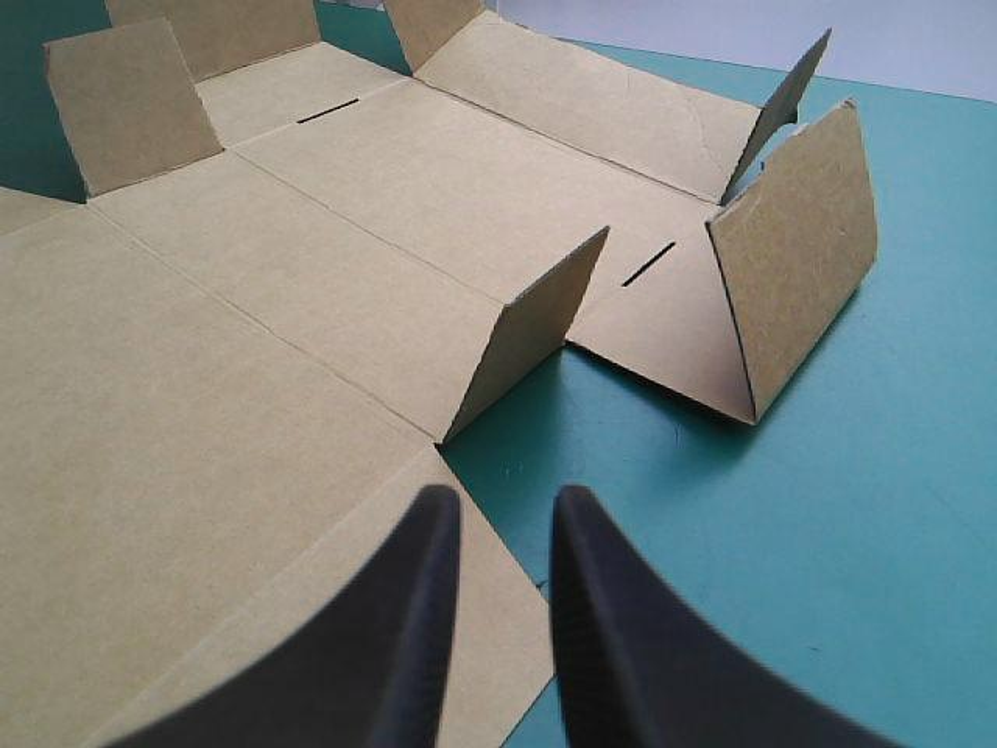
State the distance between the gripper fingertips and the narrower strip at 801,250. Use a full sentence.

The Euclidean distance from the gripper fingertips to the narrower strip at 801,250 is 311 millimetres.

